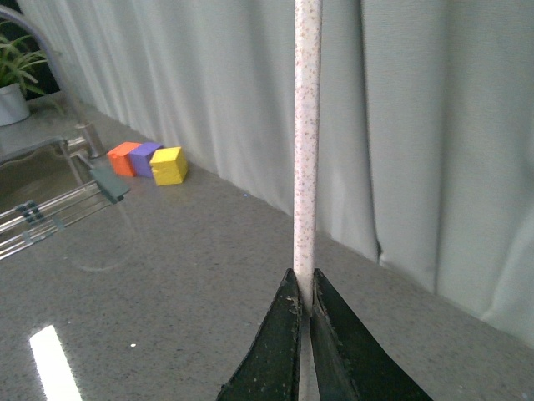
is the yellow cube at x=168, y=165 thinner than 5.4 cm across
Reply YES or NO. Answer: NO
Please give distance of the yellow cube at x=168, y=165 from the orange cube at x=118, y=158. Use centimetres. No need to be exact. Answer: about 14 cm
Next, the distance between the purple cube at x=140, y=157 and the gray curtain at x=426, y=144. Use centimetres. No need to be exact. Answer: about 61 cm
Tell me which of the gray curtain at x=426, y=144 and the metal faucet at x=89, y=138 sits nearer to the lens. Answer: the gray curtain
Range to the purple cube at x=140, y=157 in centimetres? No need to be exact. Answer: about 74 cm
